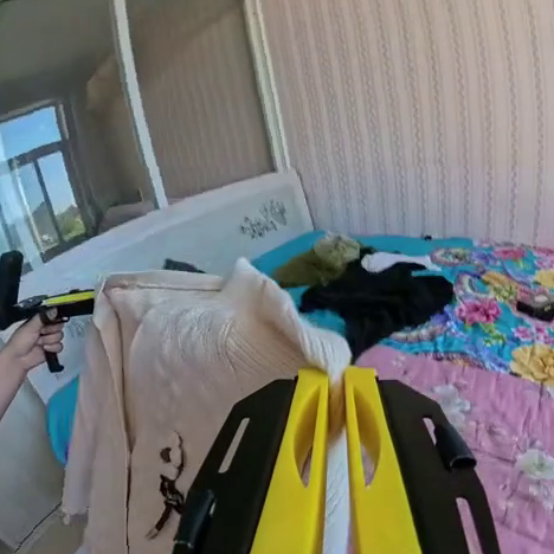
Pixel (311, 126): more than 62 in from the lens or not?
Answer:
yes
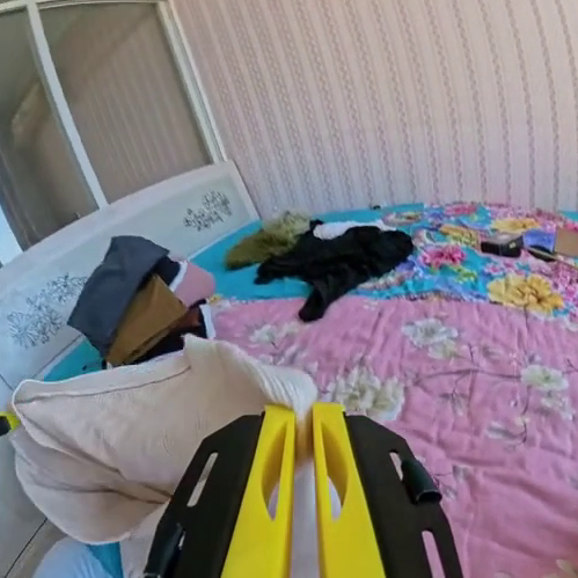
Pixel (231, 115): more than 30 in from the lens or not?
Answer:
yes
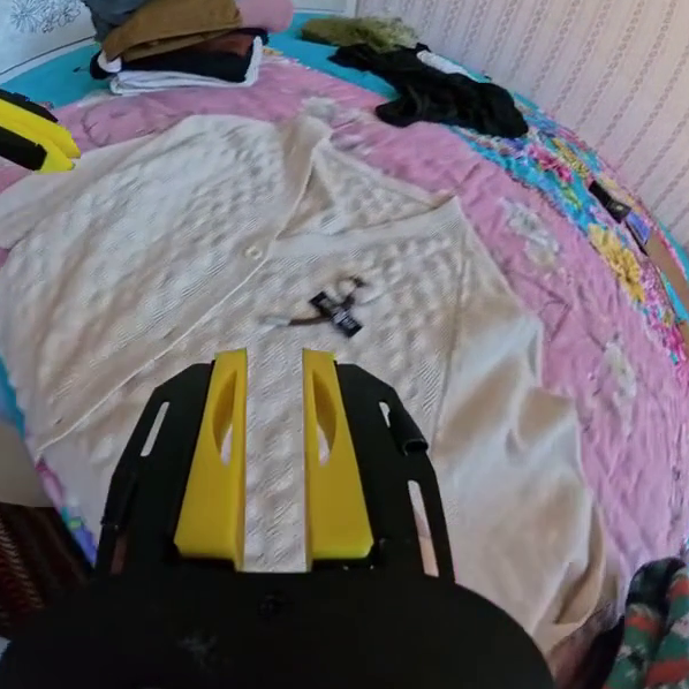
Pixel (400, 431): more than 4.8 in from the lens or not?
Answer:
no
